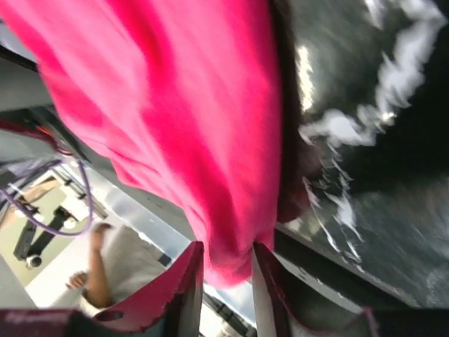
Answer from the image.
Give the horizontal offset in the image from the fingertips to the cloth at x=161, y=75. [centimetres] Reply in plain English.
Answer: I need to move sideways to line up with the cloth at x=161, y=75, and the move is 2.0 cm to the left.
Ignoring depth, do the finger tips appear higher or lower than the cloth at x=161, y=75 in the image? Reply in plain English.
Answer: The finger tips are lower in the image.
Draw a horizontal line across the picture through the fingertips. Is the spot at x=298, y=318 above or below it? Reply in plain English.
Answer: In the picture, the spot at x=298, y=318 is below the fingertips.
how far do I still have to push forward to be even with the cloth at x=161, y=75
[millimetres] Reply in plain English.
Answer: Counting only the direction the gripper points, the cloth at x=161, y=75 is ahead of the jaw tips by 19 mm.
